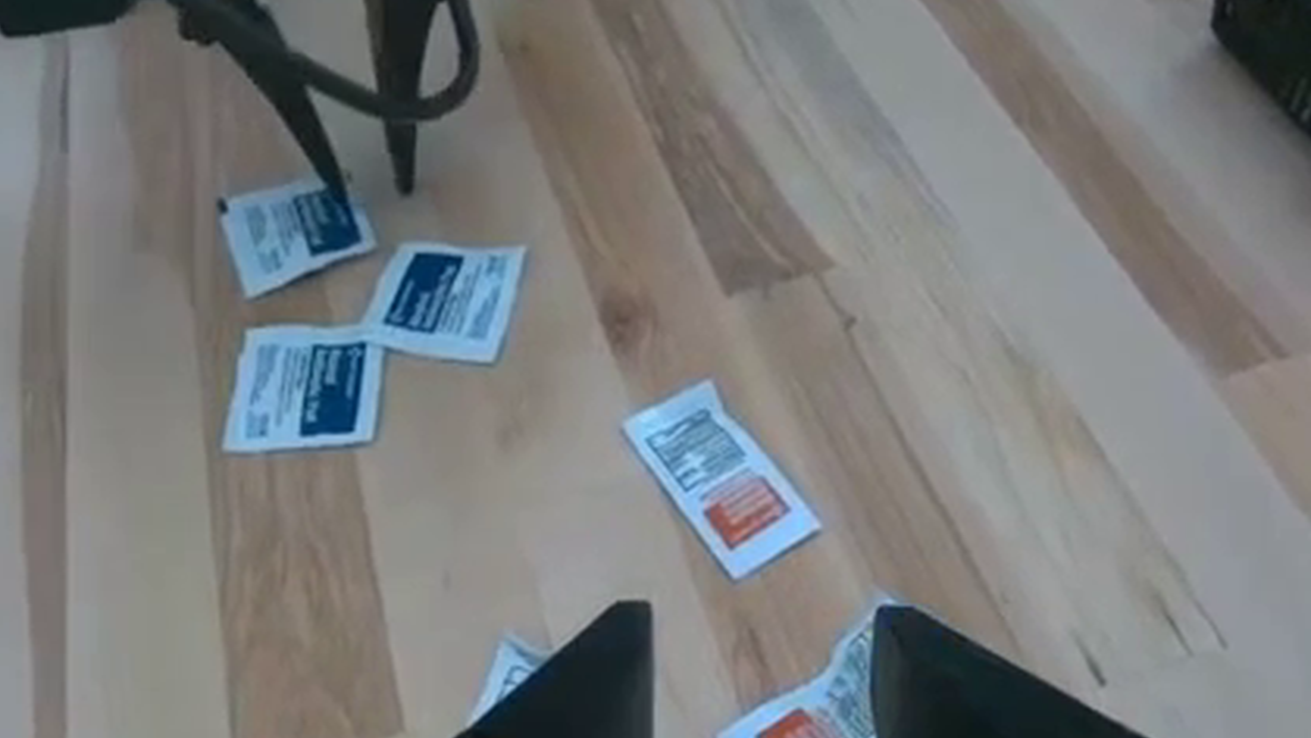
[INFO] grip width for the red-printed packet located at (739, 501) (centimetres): 3
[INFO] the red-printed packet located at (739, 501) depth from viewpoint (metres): 0.30
